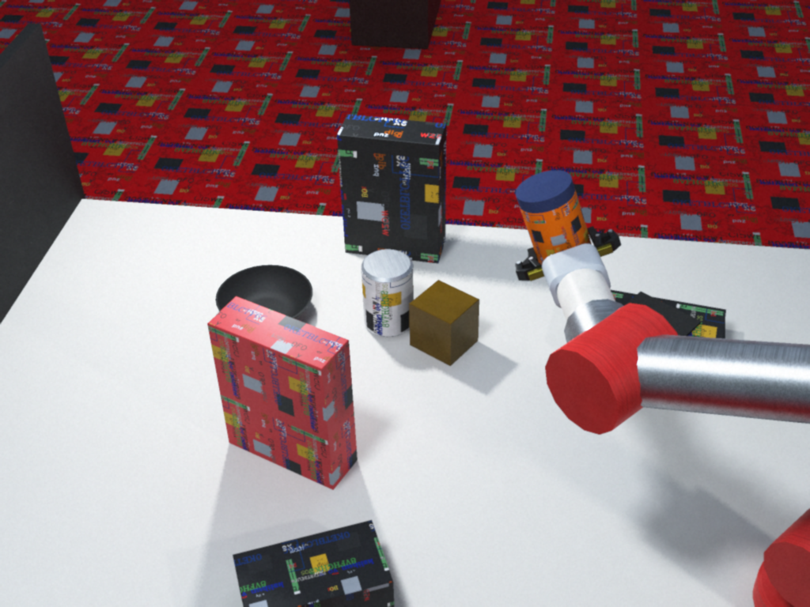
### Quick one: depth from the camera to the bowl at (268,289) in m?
1.63 m.

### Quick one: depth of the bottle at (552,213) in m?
1.19 m.

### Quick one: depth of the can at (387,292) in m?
1.50 m.

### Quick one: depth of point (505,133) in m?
3.39 m.

